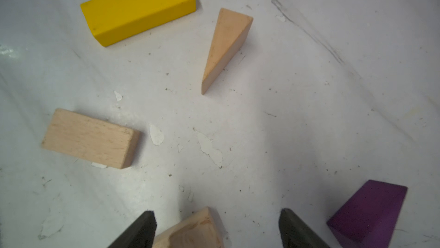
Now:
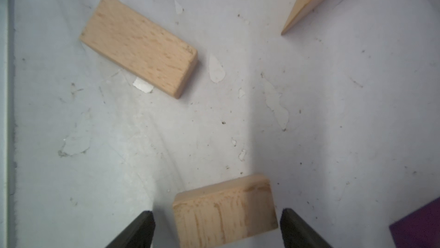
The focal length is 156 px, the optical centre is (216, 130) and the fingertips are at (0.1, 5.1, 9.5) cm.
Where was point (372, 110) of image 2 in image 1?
[288, 132]
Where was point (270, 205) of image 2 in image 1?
[213, 234]
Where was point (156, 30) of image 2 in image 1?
[99, 124]
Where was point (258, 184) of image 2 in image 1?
[200, 220]
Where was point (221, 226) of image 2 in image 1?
out of view
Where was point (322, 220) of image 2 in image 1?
[269, 233]
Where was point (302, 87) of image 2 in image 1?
[228, 130]
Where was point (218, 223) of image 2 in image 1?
out of view
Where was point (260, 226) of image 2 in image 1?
out of view
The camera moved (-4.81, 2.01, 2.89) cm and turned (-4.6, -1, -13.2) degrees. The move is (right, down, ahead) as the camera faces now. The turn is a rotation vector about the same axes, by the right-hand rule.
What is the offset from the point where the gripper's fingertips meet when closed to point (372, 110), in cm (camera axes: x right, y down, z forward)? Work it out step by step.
In image 1: (288, 132)
Lens distortion: small
Corrected for the turn = (288, 132) rotated by (4.6, 1, 13.2) degrees = (290, 136)
Parallax in x = 290 - 372 = -82 px
Pixels from centre = 290 - 216 = 74 px
Depth = (focal length * move right - pixels from centre * move ahead) / parallax = (156 * (-4.81) - 74 * 2.89) / (-82) = (-750.36 - 213.86) / (-82) = -964.22 / (-82) = 11.8 cm
Right of the camera = (x - centre x) * depth / focal length = (372 - 216) * 11.8 / 156 = 11.8 cm
Down from the camera = (y - centre y) * depth / focal length = (110 - 130) * 11.8 / 156 = -1.5 cm
From the fingertips = (right, down, depth) - fingertips = (11.8, -1.5, 11.8) - (0.1, 5.1, 9.5) = (11.7, -6.6, 2.3) cm
Would the fingertips close on that exact spot? no
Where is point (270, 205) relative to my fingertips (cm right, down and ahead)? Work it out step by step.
In image 1: (213, 234)
Lens distortion: small
Corrected for the turn = (213, 234) rotated by (4.6, 1, 13.2) degrees = (195, 214)
Parallax in x = 195 - 270 = -75 px
Pixels from centre = 195 - 216 = -21 px
Depth = (focal length * move right - pixels from centre * move ahead) / parallax = (156 * (-4.81) - (-21) * 2.89) / (-75) = (-750.36 - (-60.69)) / (-75) = -689.67 / (-75) = 9.2 cm
Right of the camera ~ 3.2 cm
Down from the camera ~ 4.1 cm
From the fingertips = (right, down, depth) - fingertips = (3.2, 4.1, 9.2) - (0.1, 5.1, 9.5) = (3.1, -1.0, -0.3) cm
Would the fingertips close on that exact spot? maybe
